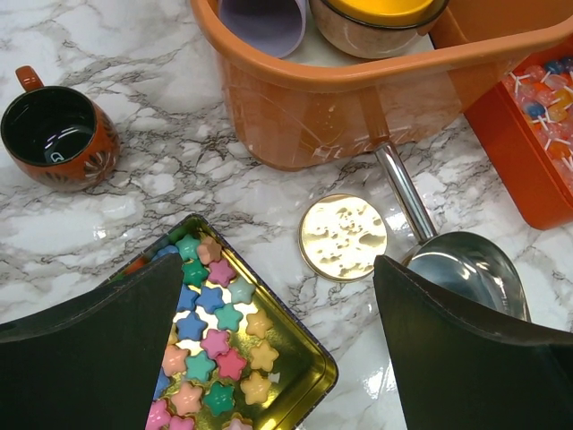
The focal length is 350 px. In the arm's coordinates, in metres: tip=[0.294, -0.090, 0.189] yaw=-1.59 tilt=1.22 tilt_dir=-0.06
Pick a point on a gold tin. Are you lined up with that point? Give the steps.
Gold tin: at (303, 375)
Going straight down, the gripper lands at: (262, 304)
Offset right in the image: about 0.034 m
Offset up in the image: about -0.056 m
Image right, in the arm's axes = (cos(yaw), sin(yaw)) = (cos(-1.59), sin(-1.59)) = (-0.019, -1.000)
Image up, in the arm's axes = (-sin(yaw), cos(yaw)) = (1.000, -0.019)
Move = offset right * image right + offset up * image up = 0.034 * (-0.019, -1.000) + (-0.056) * (1.000, -0.019) = (-0.057, -0.033) m
New position = tip + move = (0.294, -0.090) + (-0.057, -0.033) = (0.237, -0.123) m
Distance to move = sqrt((-0.057)^2 + (-0.033)^2) = 0.066 m
Lined up (within 0.02 m)? 0.066 >= 0.02, so no
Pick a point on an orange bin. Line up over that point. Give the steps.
Orange bin: at (542, 196)
Going straight down, the gripper lands at: (262, 304)
Offset right in the image: about 0.268 m
Offset up in the image: about 0.102 m
Image right, in the arm's axes = (cos(yaw), sin(yaw)) = (cos(-1.59), sin(-1.59)) = (-0.019, -1.000)
Image up, in the arm's axes = (-sin(yaw), cos(yaw)) = (1.000, -0.019)
Move = offset right * image right + offset up * image up = 0.268 * (-0.019, -1.000) + 0.102 * (1.000, -0.019) = (0.097, -0.270) m
New position = tip + move = (0.294, -0.090) + (0.097, -0.270) = (0.391, -0.360) m
Distance to move = sqrt(0.097^2 + (-0.270)^2) = 0.287 m
Lined up before the move (within 0.02 m)? 0.287 >= 0.02, so no
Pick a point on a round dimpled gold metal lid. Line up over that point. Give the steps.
Round dimpled gold metal lid: at (343, 236)
Going straight down, the gripper lands at: (262, 304)
Offset right in the image: about 0.074 m
Offset up in the image: about 0.062 m
Image right, in the arm's axes = (cos(yaw), sin(yaw)) = (cos(-1.59), sin(-1.59)) = (-0.019, -1.000)
Image up, in the arm's axes = (-sin(yaw), cos(yaw)) = (1.000, -0.019)
Move = offset right * image right + offset up * image up = 0.074 * (-0.019, -1.000) + 0.062 * (1.000, -0.019) = (0.061, -0.075) m
New position = tip + move = (0.294, -0.090) + (0.061, -0.075) = (0.355, -0.165) m
Distance to move = sqrt(0.061^2 + (-0.075)^2) = 0.097 m
Lined up before the move (within 0.02 m)? 0.097 >= 0.02, so no
